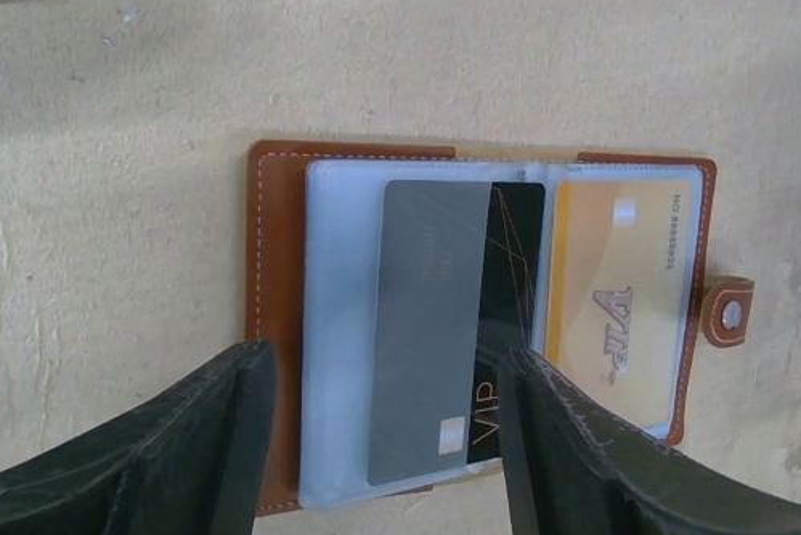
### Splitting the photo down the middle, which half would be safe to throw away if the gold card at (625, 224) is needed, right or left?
Left.

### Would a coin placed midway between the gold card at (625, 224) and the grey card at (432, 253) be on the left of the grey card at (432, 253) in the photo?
No.

